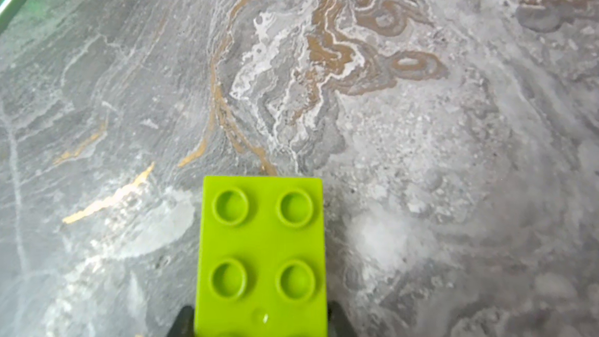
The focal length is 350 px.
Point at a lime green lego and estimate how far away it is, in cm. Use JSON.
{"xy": [261, 316], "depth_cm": 7.8}
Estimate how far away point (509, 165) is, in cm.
10.7
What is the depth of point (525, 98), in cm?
11.3
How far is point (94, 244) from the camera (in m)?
0.106
